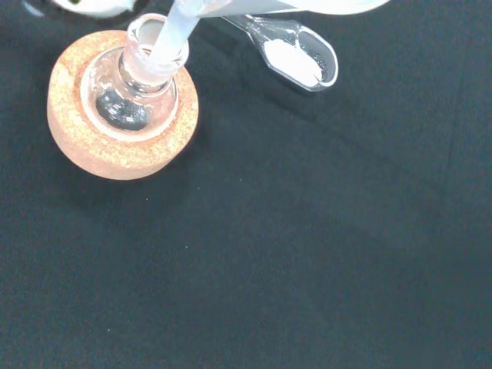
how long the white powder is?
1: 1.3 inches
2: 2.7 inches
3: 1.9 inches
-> 3: 1.9 inches
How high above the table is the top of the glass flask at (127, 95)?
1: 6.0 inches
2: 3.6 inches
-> 2: 3.6 inches
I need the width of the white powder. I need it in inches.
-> 0.8 inches
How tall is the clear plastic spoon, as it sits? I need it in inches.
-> 0.9 inches
